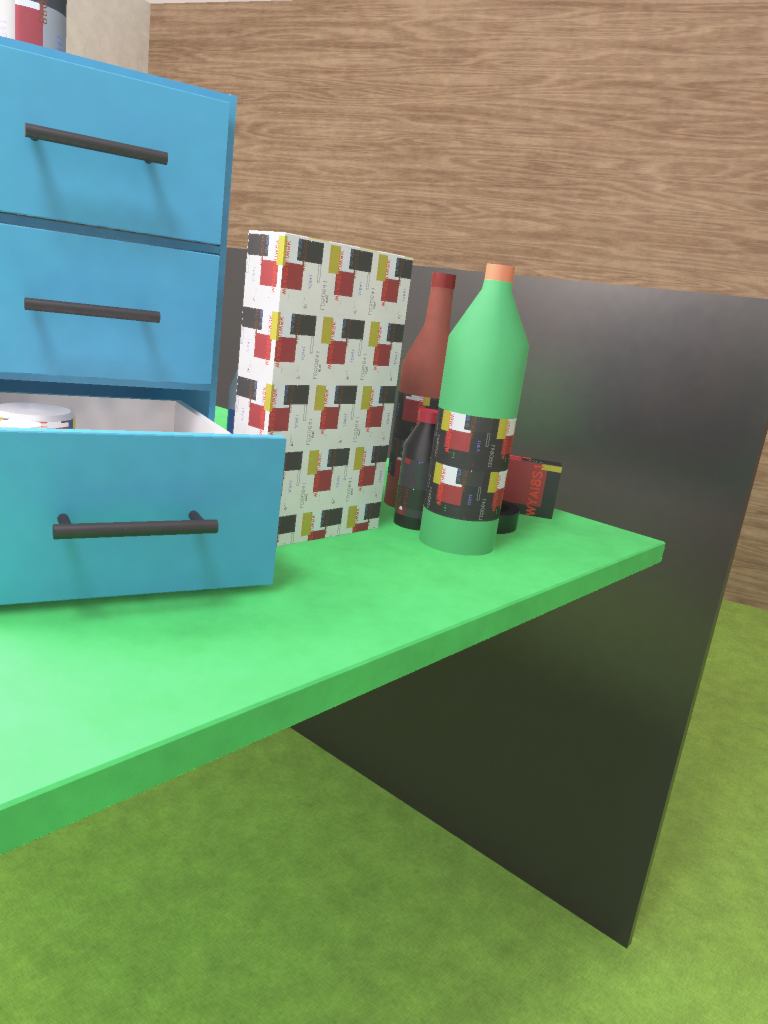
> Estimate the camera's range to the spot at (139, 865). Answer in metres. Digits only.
1.514
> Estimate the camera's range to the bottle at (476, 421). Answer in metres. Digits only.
0.812
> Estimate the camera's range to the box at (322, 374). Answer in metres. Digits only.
0.777
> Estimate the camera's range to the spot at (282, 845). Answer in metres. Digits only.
1.619
